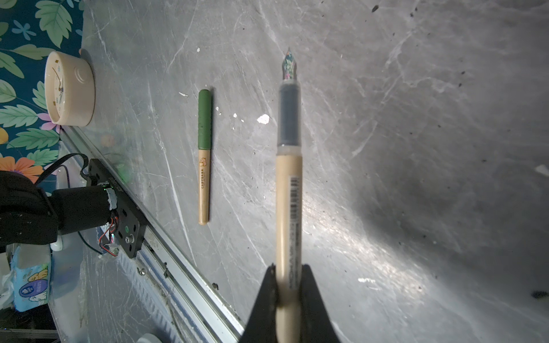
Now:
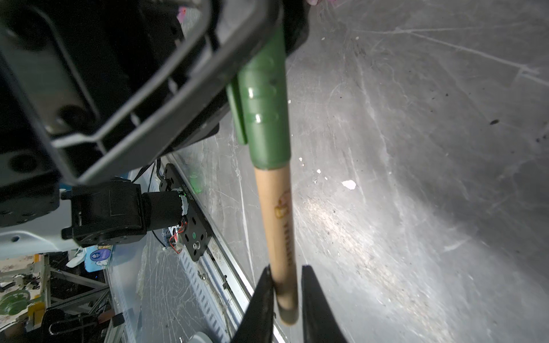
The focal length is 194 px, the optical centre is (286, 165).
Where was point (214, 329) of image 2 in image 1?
[162, 325]
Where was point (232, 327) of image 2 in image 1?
[178, 316]
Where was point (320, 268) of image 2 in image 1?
[250, 219]
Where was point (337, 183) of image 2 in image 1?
[253, 122]
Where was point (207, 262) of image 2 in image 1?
[145, 255]
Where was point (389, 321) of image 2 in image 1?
[317, 249]
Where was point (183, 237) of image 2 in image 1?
[116, 236]
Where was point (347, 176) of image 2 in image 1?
[260, 111]
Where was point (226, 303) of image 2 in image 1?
[169, 292]
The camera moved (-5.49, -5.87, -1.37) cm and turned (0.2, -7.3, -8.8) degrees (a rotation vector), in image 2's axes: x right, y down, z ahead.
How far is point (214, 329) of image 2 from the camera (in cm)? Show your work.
Same point in image 1: (162, 325)
Lens distortion: small, but non-square pixels can throw off triangulation
Estimated depth ≈ 30.7 cm
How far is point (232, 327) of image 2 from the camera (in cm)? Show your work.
Same point in image 1: (178, 316)
Lens distortion: small, but non-square pixels can throw off triangulation
Estimated depth ≈ 28.2 cm
